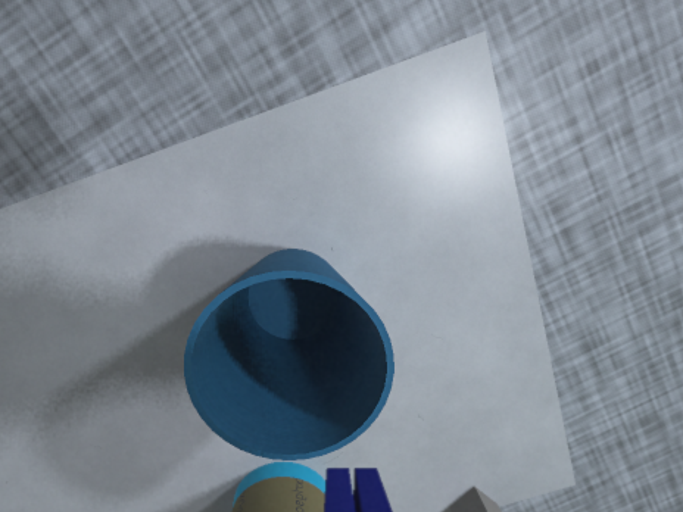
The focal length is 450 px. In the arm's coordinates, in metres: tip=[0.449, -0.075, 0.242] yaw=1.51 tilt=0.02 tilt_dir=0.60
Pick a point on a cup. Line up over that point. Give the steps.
Cup: pixel (289, 359)
Spot straight below the gripper: (319, 282)
Error right in the picture ≈ -0.019 m
Error up in the picture ≈ -0.039 m
Picture right, in the arm's axes = (cos(yaw), sin(yaw)) = (cos(1.51), sin(1.51)) = (0.061, 0.998)
Picture up, in the arm's axes = (-sin(yaw), cos(yaw)) = (-0.998, 0.061)
Move = error right * picture right + error up * picture up = -0.019 * (0.061, 0.998) + (-0.039) * (-0.998, 0.061) = (0.038, -0.021) m
Goal = tip + move = (0.449, -0.075) + (0.038, -0.021) = (0.487, -0.096) m
Distance to move = sqrt(0.038^2 + (-0.021)^2) = 0.043 m
Lined up already (within 0.02 m)? 0.043 >= 0.02, so no
